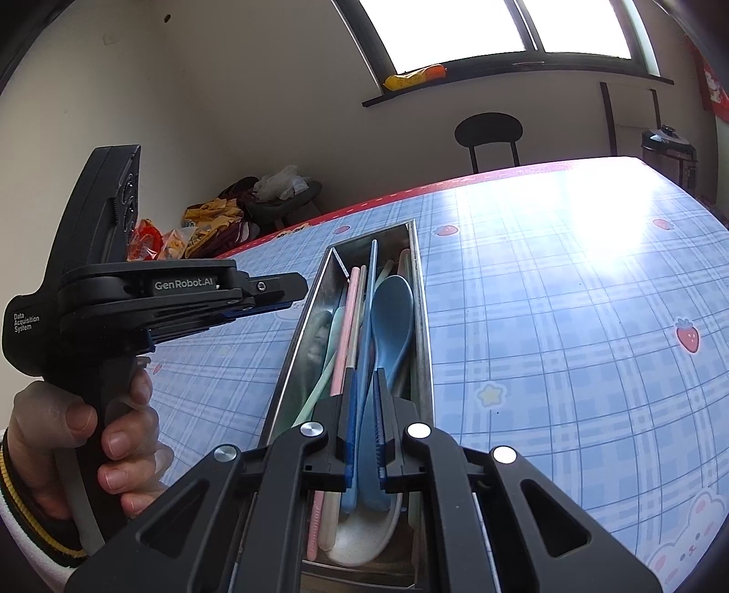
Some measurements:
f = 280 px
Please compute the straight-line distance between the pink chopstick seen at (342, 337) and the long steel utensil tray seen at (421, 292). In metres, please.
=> 0.062
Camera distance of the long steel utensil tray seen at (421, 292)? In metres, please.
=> 0.178
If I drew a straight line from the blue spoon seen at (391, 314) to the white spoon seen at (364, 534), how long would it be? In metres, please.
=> 0.136
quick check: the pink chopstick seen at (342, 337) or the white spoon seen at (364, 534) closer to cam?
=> white spoon
